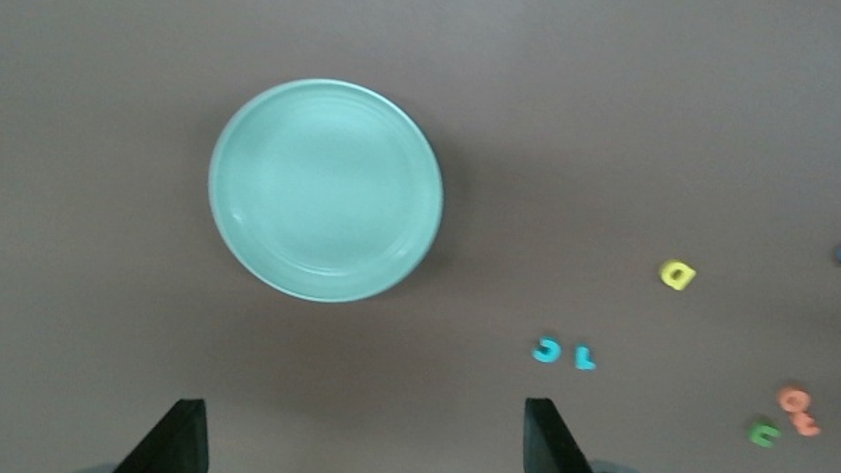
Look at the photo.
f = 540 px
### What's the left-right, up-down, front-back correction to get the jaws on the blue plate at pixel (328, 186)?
left: 5.5 cm, then up: 5.3 cm, then forward: 32.2 cm

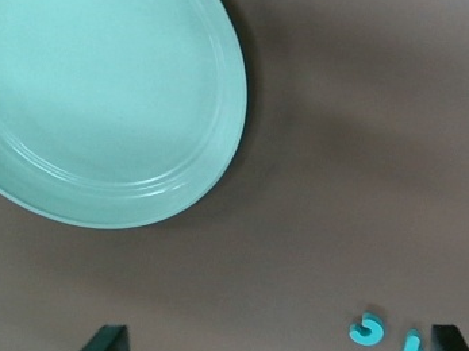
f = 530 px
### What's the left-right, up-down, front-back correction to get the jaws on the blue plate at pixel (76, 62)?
left: 13.4 cm, then up: 9.5 cm, then forward: 16.2 cm

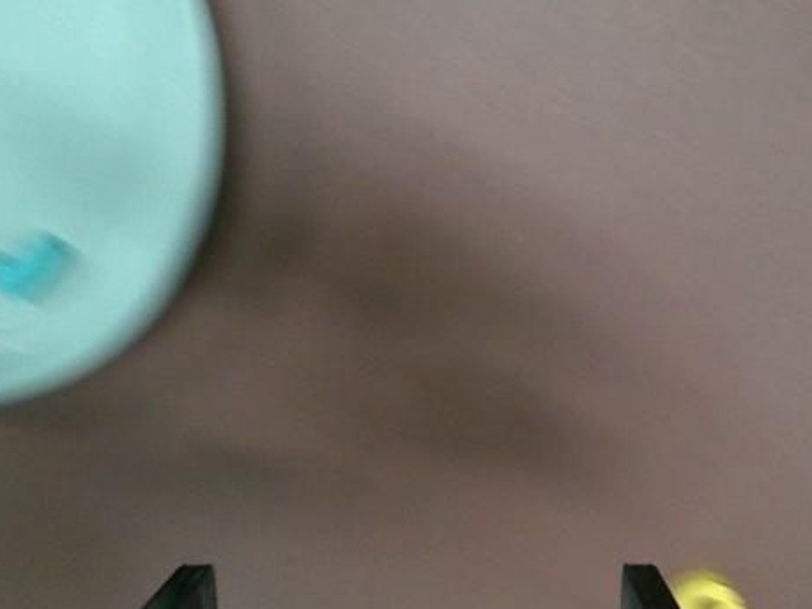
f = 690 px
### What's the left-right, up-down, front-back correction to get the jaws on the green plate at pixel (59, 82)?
left: 11.3 cm, then up: 13.0 cm, then forward: 5.3 cm

